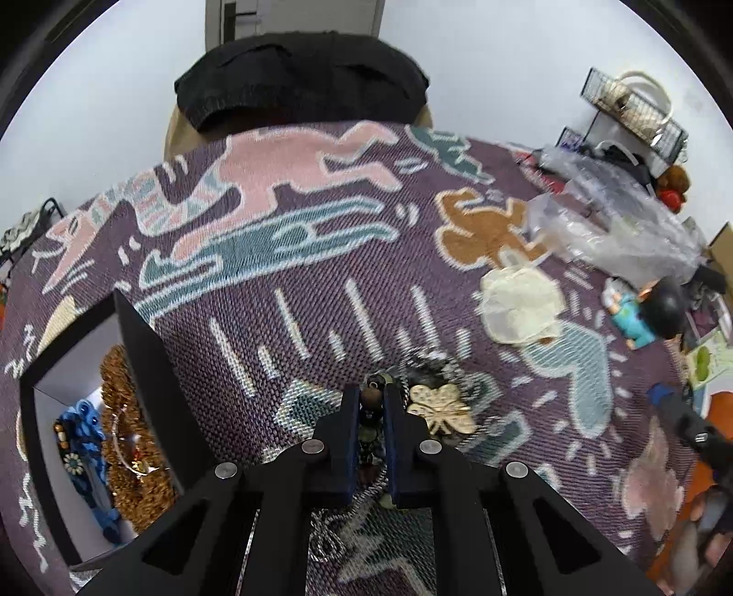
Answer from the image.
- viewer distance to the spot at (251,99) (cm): 31.6
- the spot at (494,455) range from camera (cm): 14.2
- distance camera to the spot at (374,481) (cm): 12.5
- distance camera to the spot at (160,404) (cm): 9.2
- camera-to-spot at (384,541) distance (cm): 11.1
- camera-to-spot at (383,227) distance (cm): 22.9
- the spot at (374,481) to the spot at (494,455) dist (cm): 7.4
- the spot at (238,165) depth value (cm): 24.0
